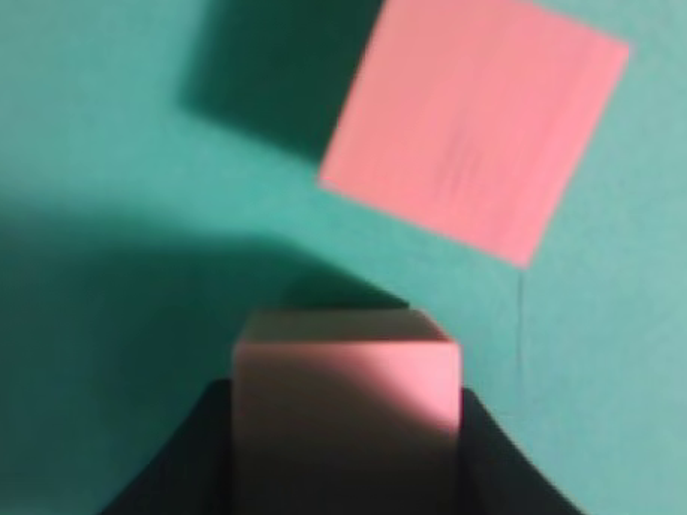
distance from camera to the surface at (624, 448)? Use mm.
138
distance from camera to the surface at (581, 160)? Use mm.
124
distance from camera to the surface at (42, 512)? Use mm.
144
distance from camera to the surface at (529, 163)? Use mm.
94
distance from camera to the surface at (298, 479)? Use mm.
98
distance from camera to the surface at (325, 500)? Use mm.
98
